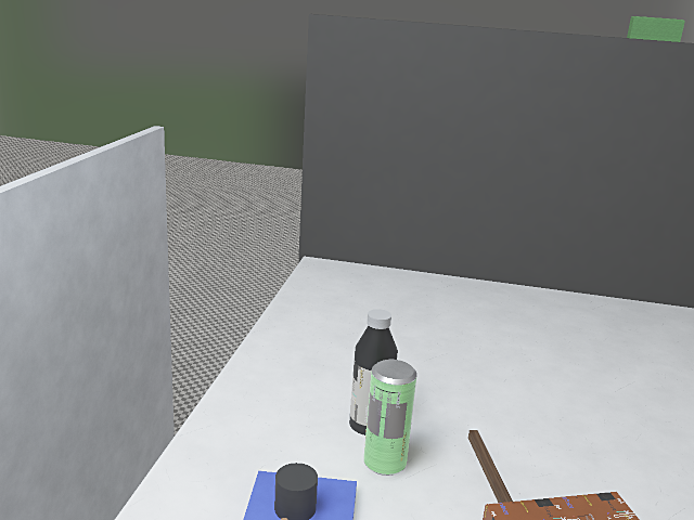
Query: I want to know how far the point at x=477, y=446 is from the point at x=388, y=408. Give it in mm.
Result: 158
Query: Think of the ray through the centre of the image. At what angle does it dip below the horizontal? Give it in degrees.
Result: 22
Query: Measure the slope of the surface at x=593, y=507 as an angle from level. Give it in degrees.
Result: 0
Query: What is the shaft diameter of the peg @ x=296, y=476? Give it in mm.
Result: 45
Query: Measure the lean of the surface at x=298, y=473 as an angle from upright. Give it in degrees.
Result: 90
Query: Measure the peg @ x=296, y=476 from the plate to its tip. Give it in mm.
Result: 42
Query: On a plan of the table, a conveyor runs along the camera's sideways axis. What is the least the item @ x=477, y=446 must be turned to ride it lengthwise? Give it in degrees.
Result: 83
